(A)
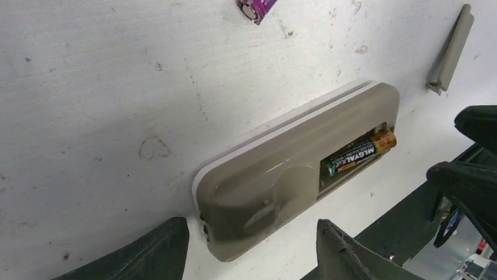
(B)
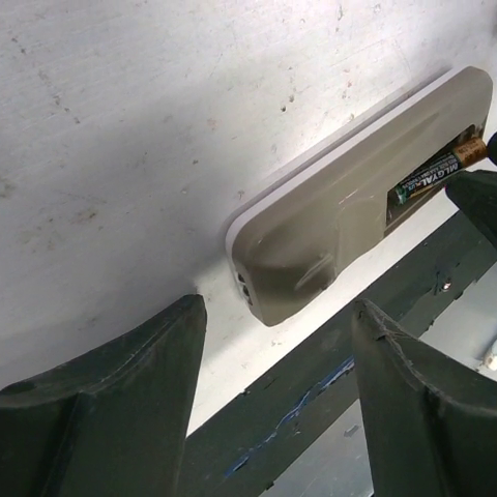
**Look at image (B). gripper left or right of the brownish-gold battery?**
left

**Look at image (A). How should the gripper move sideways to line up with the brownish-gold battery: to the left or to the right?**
right

